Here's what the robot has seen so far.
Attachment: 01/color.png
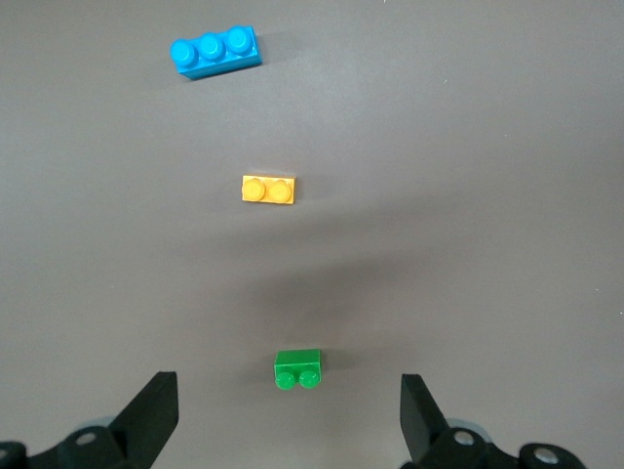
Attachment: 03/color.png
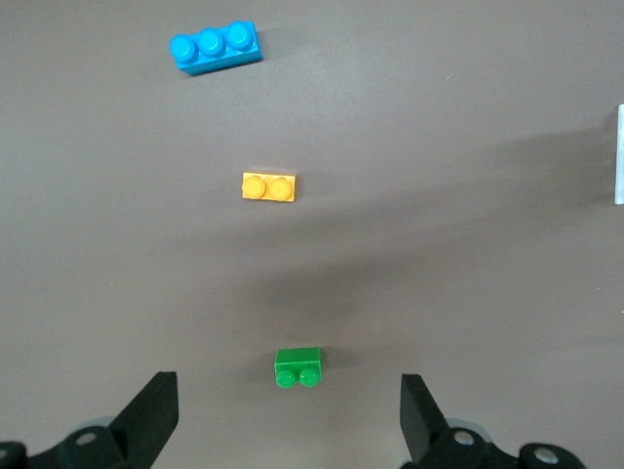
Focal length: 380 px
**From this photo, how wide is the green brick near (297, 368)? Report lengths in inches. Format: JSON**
{"answer_in": 2.5}

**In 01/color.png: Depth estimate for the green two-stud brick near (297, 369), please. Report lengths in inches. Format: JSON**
{"answer_in": 20.3}

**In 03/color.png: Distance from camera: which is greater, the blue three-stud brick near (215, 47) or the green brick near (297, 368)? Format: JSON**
{"answer": "green brick"}

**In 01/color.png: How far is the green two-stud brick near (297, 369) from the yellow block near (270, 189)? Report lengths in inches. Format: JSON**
{"answer_in": 9.7}

